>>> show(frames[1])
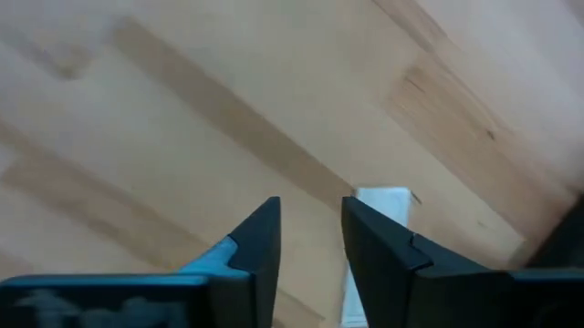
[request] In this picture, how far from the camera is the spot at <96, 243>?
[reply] The spot at <96, 243> has a depth from the camera of 151 millimetres.
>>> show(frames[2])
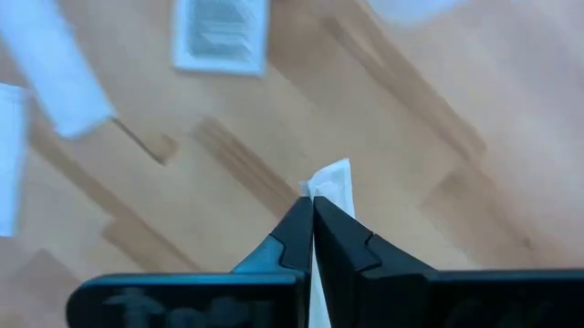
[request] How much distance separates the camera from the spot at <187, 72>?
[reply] From the viewpoint of this photo, the spot at <187, 72> is 168 millimetres away.
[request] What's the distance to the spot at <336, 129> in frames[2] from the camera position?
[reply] The spot at <336, 129> in frames[2] lies at roughly 173 millimetres from the camera.
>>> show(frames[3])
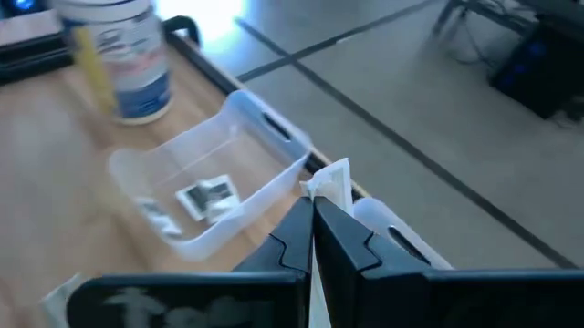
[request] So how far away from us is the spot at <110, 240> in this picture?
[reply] The spot at <110, 240> has a depth from the camera of 334 millimetres.
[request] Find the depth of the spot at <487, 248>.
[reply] The depth of the spot at <487, 248> is 1403 millimetres.
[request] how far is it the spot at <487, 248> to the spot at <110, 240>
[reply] The spot at <110, 240> lies at a distance from the spot at <487, 248> of about 1599 millimetres.
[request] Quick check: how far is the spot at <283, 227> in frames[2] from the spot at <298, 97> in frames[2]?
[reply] Measured in 3D, the distance from the spot at <283, 227> in frames[2] to the spot at <298, 97> in frames[2] is 107 millimetres.
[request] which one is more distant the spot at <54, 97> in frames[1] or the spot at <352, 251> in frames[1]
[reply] Seen from the camera, of the spot at <54, 97> in frames[1] and the spot at <352, 251> in frames[1] the further one is the spot at <54, 97> in frames[1].
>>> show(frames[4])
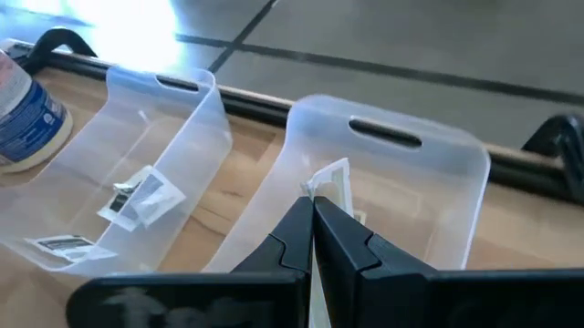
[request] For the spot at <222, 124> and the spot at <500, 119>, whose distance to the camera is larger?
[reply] Ranking the spot at <222, 124> and the spot at <500, 119> by depth, the farther comes out as the spot at <500, 119>.
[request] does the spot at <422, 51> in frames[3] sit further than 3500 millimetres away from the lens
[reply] no
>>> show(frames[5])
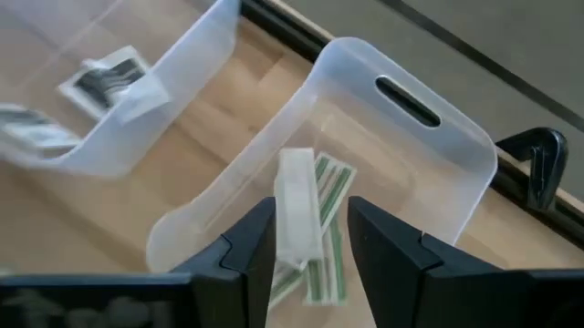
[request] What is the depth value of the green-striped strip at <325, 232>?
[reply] The green-striped strip at <325, 232> lies at roughly 236 millimetres from the camera.
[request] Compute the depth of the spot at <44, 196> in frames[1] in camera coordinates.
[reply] The spot at <44, 196> in frames[1] is at a depth of 144 millimetres.
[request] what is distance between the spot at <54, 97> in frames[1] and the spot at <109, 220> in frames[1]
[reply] In the real scene, the spot at <54, 97> in frames[1] and the spot at <109, 220> in frames[1] are separated by 64 millimetres, point to point.
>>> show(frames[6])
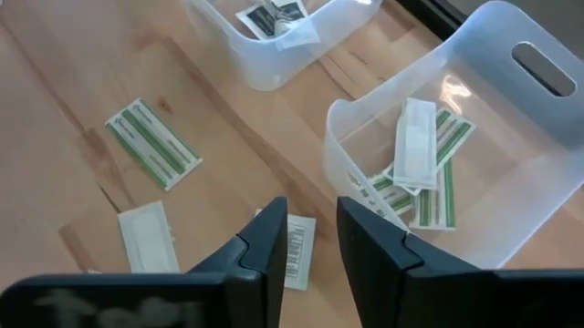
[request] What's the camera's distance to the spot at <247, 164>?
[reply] The depth of the spot at <247, 164> is 262 millimetres.
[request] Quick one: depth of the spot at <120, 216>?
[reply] From the look of it, the spot at <120, 216> is 240 millimetres from the camera.
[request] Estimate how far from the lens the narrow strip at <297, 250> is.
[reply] From the viewpoint of this photo, the narrow strip at <297, 250> is 240 millimetres away.
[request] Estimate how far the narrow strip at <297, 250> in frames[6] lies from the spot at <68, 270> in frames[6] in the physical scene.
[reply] The 3D distance between the spot at <68, 270> in frames[6] and the narrow strip at <297, 250> in frames[6] comes to 177 millimetres.
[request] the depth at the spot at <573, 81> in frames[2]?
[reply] The spot at <573, 81> in frames[2] has a depth from the camera of 173 millimetres.
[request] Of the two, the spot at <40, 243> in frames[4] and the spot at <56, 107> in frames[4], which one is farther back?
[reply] Comparing how far the spot at <40, 243> in frames[4] and the spot at <56, 107> in frames[4] are from the camera, the farther is the spot at <56, 107> in frames[4].
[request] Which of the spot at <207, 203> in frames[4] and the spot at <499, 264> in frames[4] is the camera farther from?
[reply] As for the spot at <207, 203> in frames[4] and the spot at <499, 264> in frames[4], the farther away is the spot at <207, 203> in frames[4].
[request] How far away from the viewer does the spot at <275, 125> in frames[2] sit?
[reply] The distance from the camera to the spot at <275, 125> in frames[2] comes out to 173 millimetres.
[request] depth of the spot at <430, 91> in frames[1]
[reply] The depth of the spot at <430, 91> in frames[1] is 167 millimetres.
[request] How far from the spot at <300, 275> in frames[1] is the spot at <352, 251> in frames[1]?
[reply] The distance separating the spot at <352, 251> in frames[1] and the spot at <300, 275> in frames[1] is roughly 86 millimetres.
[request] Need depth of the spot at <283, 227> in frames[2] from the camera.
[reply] The distance between the lens and the spot at <283, 227> in frames[2] is 80 millimetres.
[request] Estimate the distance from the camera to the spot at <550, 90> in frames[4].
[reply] The camera depth at the spot at <550, 90> in frames[4] is 1362 millimetres.
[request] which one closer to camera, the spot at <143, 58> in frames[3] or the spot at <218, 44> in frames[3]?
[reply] Depth-wise, of the spot at <143, 58> in frames[3] and the spot at <218, 44> in frames[3], the nearer is the spot at <143, 58> in frames[3].
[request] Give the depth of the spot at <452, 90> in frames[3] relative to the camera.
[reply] The image puts the spot at <452, 90> in frames[3] at a depth of 2135 millimetres.
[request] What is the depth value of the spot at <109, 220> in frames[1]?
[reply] The range from the camera to the spot at <109, 220> in frames[1] is 151 millimetres.
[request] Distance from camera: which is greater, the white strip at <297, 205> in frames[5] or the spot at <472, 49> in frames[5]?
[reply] Between the white strip at <297, 205> in frames[5] and the spot at <472, 49> in frames[5], the greater distance from the camera belongs to the spot at <472, 49> in frames[5].
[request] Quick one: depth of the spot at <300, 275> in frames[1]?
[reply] The spot at <300, 275> in frames[1] appears at a camera distance of 172 millimetres.
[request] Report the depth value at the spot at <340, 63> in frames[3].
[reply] The estimated depth of the spot at <340, 63> in frames[3] from the camera is 2138 millimetres.
